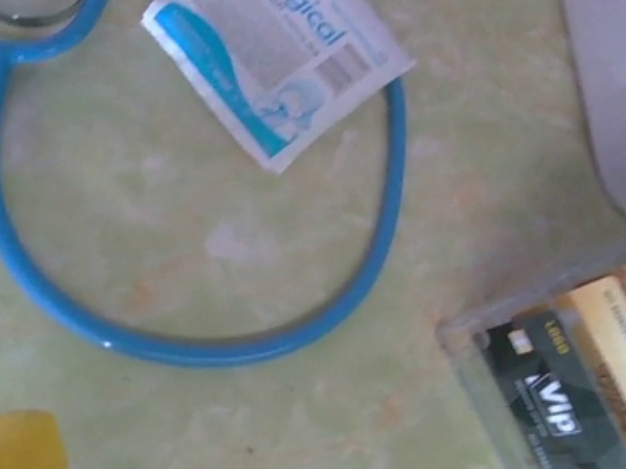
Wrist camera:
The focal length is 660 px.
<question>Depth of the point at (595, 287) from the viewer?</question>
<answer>around 28.1 centimetres</answer>
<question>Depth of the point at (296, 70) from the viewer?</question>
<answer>around 32.3 centimetres</answer>
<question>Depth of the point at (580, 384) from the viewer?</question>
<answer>around 28.4 centimetres</answer>
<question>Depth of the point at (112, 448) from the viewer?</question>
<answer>around 26.6 centimetres</answer>
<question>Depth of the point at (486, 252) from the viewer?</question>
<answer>around 34.3 centimetres</answer>
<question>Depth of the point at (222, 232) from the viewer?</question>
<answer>around 30.0 centimetres</answer>
